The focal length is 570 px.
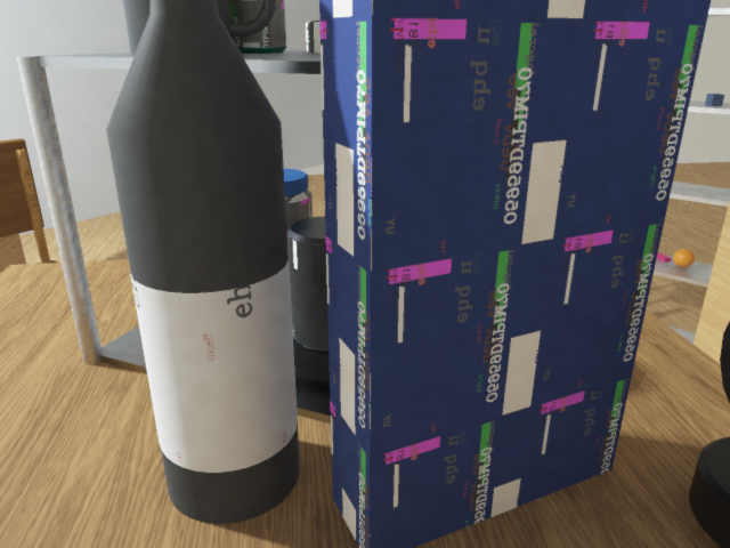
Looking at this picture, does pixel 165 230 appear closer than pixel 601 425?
Yes

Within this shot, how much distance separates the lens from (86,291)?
49.5cm

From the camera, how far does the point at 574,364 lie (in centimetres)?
33.4

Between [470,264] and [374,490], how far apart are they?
130 millimetres

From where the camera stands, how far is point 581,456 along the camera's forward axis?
370 millimetres

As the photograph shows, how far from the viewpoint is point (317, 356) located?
0.516m

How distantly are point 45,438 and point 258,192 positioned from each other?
0.920ft

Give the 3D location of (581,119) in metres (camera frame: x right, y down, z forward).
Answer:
(0.103, -0.074, 0.271)

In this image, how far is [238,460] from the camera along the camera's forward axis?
33.3 centimetres

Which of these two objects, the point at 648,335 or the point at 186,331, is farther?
the point at 648,335

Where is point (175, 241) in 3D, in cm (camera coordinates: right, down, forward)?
(-9.3, -1.6, 27.8)

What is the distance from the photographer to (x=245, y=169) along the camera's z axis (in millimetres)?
277

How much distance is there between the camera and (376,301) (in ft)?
0.849

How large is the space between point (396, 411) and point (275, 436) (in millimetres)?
94

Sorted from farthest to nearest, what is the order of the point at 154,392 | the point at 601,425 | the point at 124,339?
the point at 124,339, the point at 601,425, the point at 154,392

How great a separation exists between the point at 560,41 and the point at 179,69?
172mm

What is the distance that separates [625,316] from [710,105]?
1985 millimetres

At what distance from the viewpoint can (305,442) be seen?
16.47 inches

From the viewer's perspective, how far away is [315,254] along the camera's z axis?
484 mm

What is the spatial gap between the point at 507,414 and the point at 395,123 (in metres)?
0.183

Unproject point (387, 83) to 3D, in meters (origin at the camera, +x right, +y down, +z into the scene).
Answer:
(0.009, -0.075, 0.224)

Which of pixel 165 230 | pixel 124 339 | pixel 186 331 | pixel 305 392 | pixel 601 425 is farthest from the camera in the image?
pixel 124 339

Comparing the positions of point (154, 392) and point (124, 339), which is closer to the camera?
point (154, 392)
